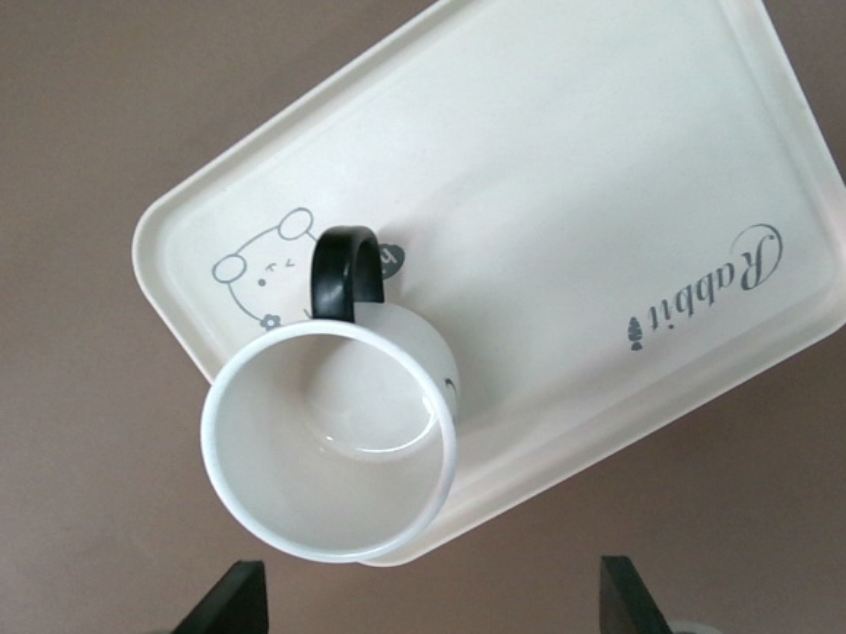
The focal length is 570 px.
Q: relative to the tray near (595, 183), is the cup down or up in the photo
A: down
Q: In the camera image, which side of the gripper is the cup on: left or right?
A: left
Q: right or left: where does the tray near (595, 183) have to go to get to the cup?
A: left
